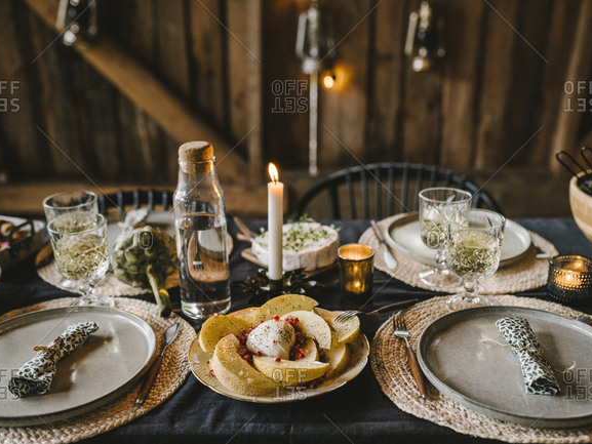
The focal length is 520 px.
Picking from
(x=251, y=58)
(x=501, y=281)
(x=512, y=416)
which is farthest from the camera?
(x=251, y=58)

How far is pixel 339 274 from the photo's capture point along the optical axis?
1.31m

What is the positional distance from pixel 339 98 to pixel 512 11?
103 cm

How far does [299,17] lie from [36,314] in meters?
2.22

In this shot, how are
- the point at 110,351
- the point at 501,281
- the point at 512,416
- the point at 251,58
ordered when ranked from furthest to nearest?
the point at 251,58
the point at 501,281
the point at 110,351
the point at 512,416

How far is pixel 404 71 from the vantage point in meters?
2.90

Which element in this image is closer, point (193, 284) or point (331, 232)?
point (193, 284)

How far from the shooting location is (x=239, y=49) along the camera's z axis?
2824 millimetres

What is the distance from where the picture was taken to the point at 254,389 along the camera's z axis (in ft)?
2.84

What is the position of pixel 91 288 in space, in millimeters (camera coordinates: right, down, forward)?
(-485, 158, 1234)

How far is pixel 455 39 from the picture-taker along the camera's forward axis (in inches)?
111

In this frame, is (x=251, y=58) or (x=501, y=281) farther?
(x=251, y=58)

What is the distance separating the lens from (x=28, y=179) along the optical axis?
10.6ft

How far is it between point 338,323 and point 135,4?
2.49m

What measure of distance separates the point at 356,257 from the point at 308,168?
1.95 m

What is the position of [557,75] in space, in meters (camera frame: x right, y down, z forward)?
(1.48, -0.83, 2.89)

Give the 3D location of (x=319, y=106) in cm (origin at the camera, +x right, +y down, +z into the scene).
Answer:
(14, -68, 301)

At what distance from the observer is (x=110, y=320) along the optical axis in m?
1.10

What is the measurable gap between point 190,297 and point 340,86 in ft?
6.84

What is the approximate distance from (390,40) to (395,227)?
1615 millimetres

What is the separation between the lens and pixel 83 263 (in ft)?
3.82

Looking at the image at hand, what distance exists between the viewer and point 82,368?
957 millimetres

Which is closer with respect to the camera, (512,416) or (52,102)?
(512,416)
